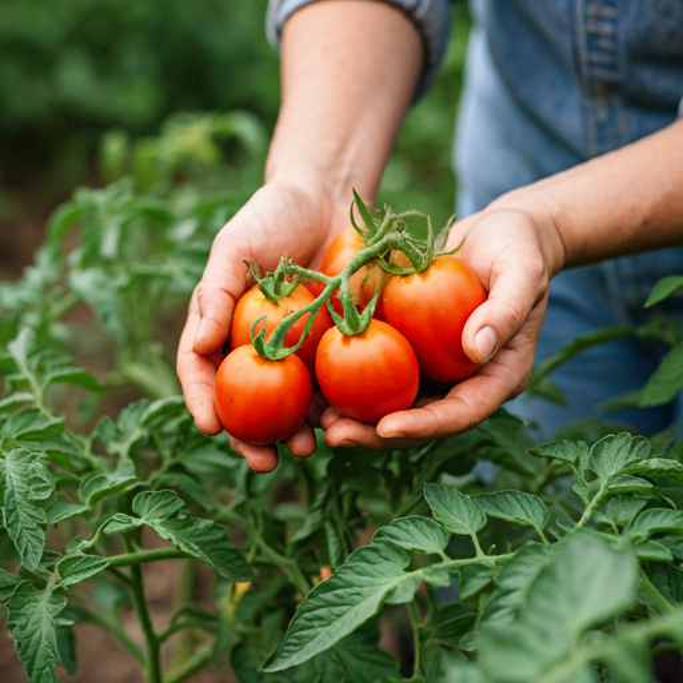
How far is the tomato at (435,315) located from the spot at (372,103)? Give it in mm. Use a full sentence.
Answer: Between the tomato at (435,315) and the spot at (372,103), the distance is 241 mm.
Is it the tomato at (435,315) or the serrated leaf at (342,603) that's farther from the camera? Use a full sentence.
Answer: In this photo, of the tomato at (435,315) and the serrated leaf at (342,603), the more distant one is the tomato.
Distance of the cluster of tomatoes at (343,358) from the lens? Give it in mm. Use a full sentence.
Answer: Relative to the camera, the cluster of tomatoes at (343,358) sits at a depth of 563 mm.
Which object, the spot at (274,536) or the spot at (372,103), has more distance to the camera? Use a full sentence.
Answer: Ranking the spot at (274,536) and the spot at (372,103) by depth, the farther comes out as the spot at (372,103).
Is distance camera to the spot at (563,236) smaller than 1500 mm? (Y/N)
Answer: Y
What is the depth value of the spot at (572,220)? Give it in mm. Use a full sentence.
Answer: In this image, the depth of the spot at (572,220) is roughly 626 mm.
